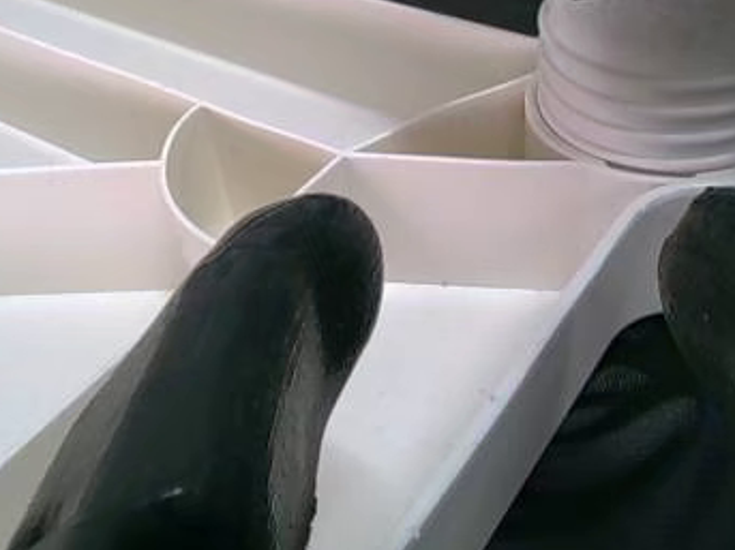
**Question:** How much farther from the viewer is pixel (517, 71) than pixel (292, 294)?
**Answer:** Roughly 10.2 centimetres.

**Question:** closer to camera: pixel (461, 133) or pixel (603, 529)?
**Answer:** Pixel (603, 529).

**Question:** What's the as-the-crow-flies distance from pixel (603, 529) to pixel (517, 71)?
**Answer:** Roughly 9.2 centimetres.

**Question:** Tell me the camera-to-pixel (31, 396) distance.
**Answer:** Roughly 16.9 centimetres.

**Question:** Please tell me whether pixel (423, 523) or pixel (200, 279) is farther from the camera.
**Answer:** Pixel (423, 523).

